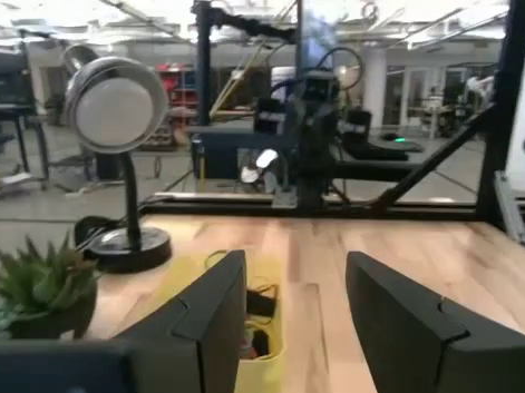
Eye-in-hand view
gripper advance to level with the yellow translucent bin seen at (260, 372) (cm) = 12.1
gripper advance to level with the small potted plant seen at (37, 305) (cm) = 18.1
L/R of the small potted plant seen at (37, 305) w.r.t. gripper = left
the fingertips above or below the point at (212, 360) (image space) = above
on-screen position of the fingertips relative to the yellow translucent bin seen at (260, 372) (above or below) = above
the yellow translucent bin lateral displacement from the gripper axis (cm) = left: 1.4
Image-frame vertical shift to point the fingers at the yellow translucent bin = down
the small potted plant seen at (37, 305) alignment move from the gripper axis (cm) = left: 22.1 / down: 14.6
